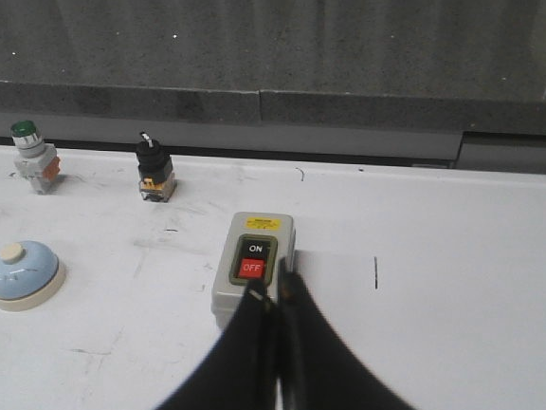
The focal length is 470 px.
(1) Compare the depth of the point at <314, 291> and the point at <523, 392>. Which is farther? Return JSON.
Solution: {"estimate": "point at <314, 291>"}
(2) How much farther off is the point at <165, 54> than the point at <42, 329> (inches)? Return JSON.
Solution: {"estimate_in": 7.6}
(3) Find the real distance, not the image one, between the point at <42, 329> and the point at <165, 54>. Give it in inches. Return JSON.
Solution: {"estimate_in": 14.0}
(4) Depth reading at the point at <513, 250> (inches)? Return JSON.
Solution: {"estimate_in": 17.5}
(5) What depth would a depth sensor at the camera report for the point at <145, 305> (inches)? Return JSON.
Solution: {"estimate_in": 16.1}
